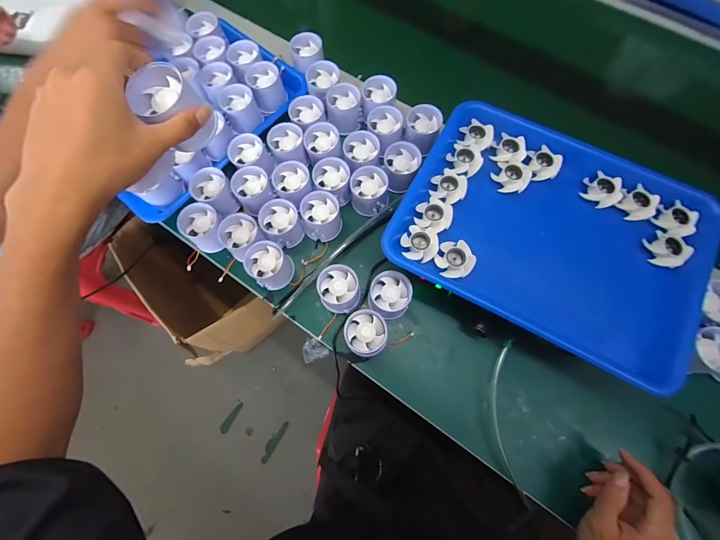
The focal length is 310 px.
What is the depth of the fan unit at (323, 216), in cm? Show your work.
Edge pixels: (321, 190), (321, 242)
True size ≈ 7.4 cm
Size in pixels = 242 − 190 = 52 px
Depth = focal length × true size / size in pixels = 310 × 7.4 / 52 = 44.1 cm
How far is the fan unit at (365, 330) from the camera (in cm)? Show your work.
Edge pixels: (365, 308), (365, 357)
True size ≈ 6.2 cm
Size in pixels = 357 − 308 = 49 px
Depth = focal length × true size / size in pixels = 310 × 6.2 / 49 = 39.2 cm
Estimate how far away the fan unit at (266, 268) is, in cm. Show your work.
Edge pixels: (250, 245), (289, 284)
True size ≈ 7.4 cm
Size in pixels = √((289 − 250)² + (284 − 245)²) = 55 px
Depth = focal length × true size / size in pixels = 310 × 7.4 / 55 = 41.7 cm
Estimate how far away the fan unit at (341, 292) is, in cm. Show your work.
Edge pixels: (338, 264), (338, 314)
True size ≈ 6.6 cm
Size in pixels = 314 − 264 = 50 px
Depth = focal length × true size / size in pixels = 310 × 6.6 / 50 = 40.9 cm
